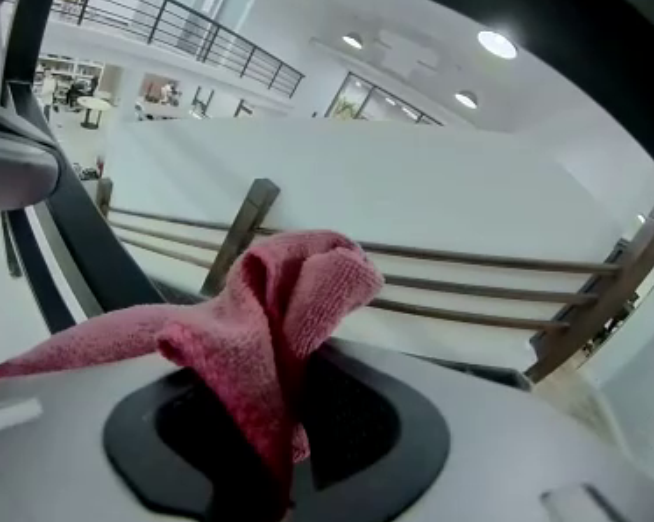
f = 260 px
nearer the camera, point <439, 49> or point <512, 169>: point <512, 169>
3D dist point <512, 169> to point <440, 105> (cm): 563
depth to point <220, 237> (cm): 181
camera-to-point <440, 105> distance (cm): 540
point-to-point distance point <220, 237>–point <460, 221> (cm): 154
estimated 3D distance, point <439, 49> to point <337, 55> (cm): 275
